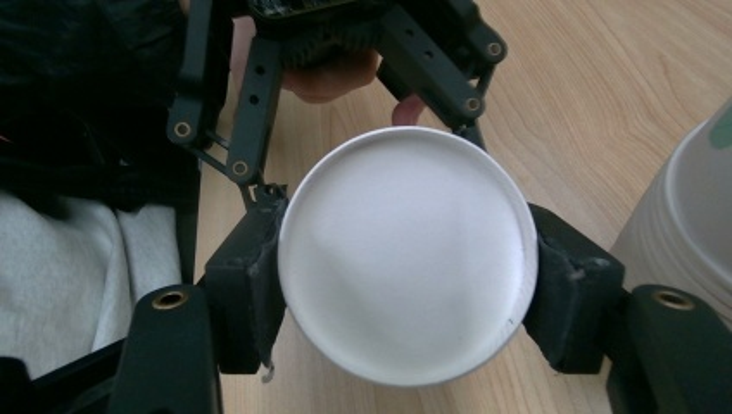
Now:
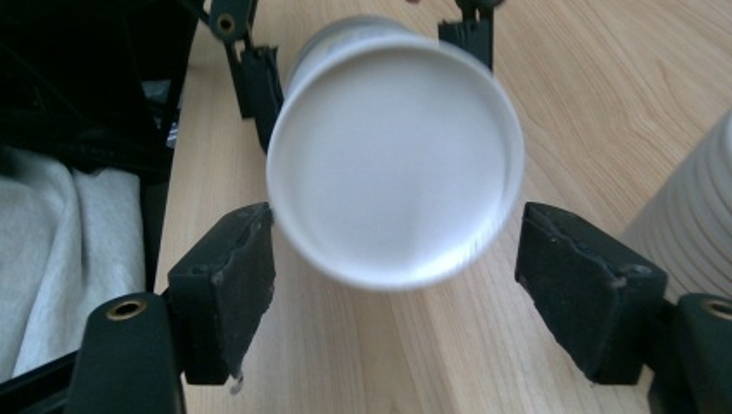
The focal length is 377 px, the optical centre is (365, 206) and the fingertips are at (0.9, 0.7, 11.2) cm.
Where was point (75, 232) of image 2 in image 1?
[122, 271]
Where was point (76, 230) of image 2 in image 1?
[123, 269]
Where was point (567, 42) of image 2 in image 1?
[564, 44]
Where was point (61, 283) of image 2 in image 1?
[114, 321]
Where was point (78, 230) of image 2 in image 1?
[125, 269]
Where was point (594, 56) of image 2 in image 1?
[593, 56]
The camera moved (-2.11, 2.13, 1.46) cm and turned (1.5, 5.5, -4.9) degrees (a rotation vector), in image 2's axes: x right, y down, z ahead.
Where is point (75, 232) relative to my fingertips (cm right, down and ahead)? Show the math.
Same point in image 1: (122, 271)
Lens distortion: small
Corrected for the turn = (122, 271) rotated by (-1.5, -5.5, 4.9) degrees = (60, 262)
Disparity in y = 262 - 232 = 30 px
Pixels from centre = 262 - 206 = 56 px
Depth = (focal length * move down - pixels from centre * move ahead) / disparity = (377 * 2.13 - 56 * 1.46) / 30 = (803.01 - 81.76) / 30 = 721.25 / 30 = 24.0 cm
Right of the camera: about -18.7 cm
Down from the camera: about 1.6 cm
From the fingertips = (right, down, depth) - fingertips = (-18.7, 1.6, 24.0) - (0.9, 0.7, 11.2) = (-19.6, 0.9, 12.8) cm
Between the fingers? no
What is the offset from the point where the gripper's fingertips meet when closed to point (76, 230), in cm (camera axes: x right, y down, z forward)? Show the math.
Same point in image 1: (123, 269)
Lens distortion: small
Corrected for the turn = (123, 269) rotated by (-1.5, -5.5, 4.9) degrees = (62, 260)
Disparity in y = 260 - 230 = 30 px
Pixels from centre = 260 - 206 = 54 px
Depth = (focal length * move down - pixels from centre * move ahead) / disparity = (377 * 2.13 - 54 * 1.46) / 30 = (803.01 - 78.84) / 30 = 724.17 / 30 = 24.1 cm
Right of the camera: about -18.7 cm
Down from the camera: about 1.5 cm
From the fingertips = (right, down, depth) - fingertips = (-18.7, 1.5, 24.1) - (0.9, 0.7, 11.2) = (-19.6, 0.8, 12.9) cm
Between the fingers? no
